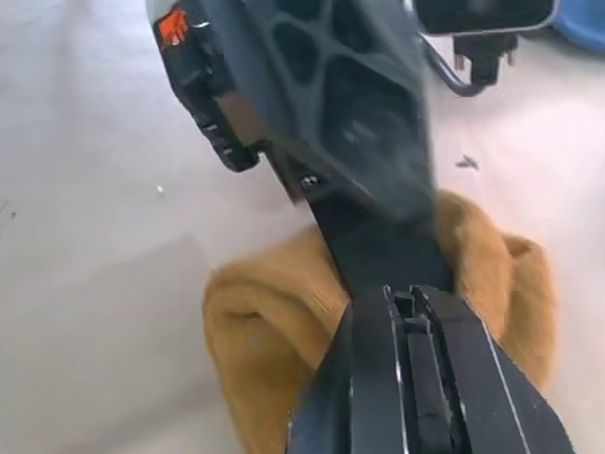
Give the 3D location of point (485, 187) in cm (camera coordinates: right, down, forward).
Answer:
(7.2, -1.5, 20.2)

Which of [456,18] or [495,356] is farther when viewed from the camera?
[456,18]

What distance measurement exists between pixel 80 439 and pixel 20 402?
22mm

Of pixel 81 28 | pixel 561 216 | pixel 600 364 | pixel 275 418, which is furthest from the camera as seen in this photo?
pixel 81 28

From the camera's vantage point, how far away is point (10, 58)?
249 mm

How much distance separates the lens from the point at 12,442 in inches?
5.87

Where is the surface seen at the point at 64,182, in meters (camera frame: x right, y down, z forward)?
(-0.089, -0.017, 0.206)

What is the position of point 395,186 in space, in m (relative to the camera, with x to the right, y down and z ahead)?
(0.016, -0.007, 0.090)

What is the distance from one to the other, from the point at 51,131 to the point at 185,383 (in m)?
0.126

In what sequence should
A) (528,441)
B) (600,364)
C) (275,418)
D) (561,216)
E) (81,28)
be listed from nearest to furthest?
(528,441), (275,418), (600,364), (561,216), (81,28)

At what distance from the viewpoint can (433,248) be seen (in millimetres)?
141

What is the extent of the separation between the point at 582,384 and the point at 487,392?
0.375 feet

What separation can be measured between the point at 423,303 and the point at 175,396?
0.099 m

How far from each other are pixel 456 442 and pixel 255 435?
3.13 inches

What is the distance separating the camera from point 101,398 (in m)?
0.156

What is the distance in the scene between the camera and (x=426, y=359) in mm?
69

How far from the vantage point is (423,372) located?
67 mm

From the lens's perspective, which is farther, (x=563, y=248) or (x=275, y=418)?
(x=563, y=248)

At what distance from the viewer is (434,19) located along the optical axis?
16.0 cm

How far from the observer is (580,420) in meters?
0.147

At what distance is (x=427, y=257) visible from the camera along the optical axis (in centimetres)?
13.9
